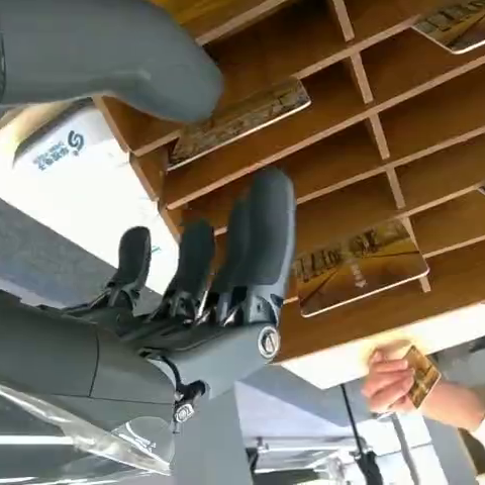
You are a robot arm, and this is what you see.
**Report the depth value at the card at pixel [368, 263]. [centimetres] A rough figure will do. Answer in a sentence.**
The camera depth at the card at pixel [368, 263] is 18 cm.

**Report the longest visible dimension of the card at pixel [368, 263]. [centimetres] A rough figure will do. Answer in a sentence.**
The longest visible dimension of the card at pixel [368, 263] is 5 cm.

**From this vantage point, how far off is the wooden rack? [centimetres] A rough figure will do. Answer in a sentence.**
The wooden rack is at a depth of 18 cm.

